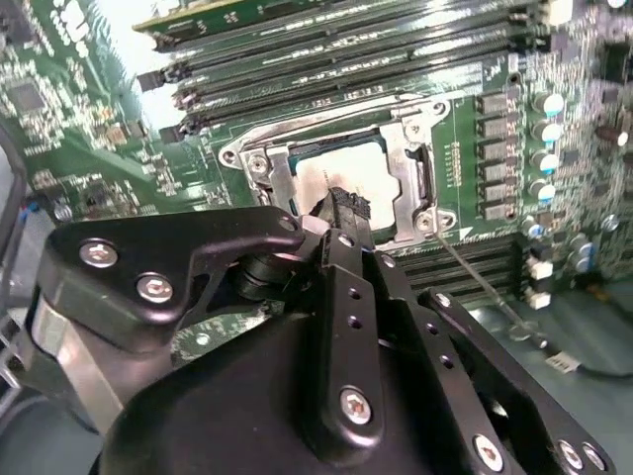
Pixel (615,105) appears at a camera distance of 17cm.
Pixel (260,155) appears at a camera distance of 17cm.
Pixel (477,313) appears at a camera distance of 22cm.
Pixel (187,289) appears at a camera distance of 7cm.
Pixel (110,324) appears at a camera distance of 6cm.
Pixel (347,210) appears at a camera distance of 15cm.
